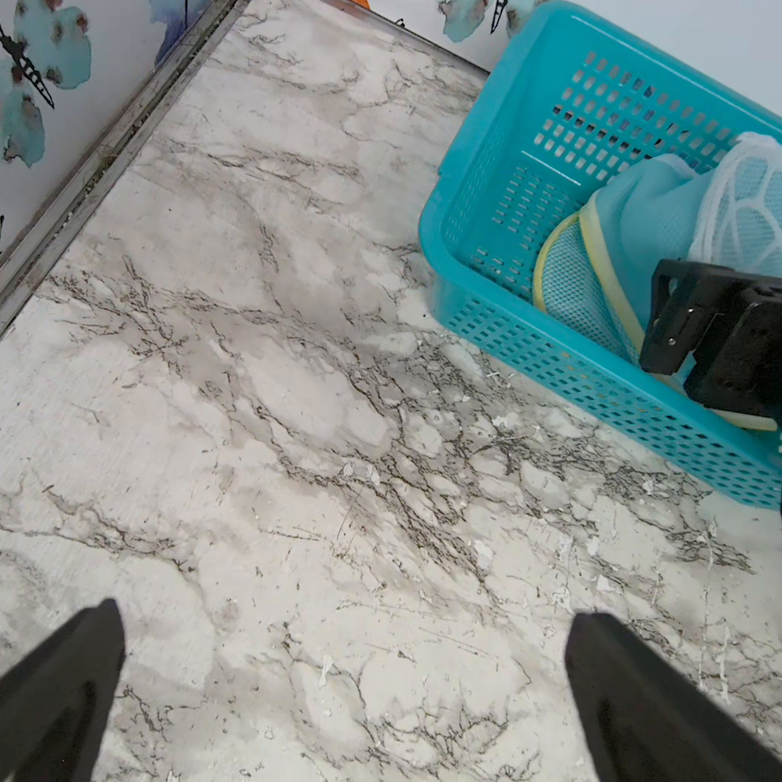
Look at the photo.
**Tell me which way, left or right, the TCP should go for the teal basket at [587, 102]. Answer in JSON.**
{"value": "right"}

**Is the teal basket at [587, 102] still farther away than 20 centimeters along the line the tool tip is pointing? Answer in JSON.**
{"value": true}

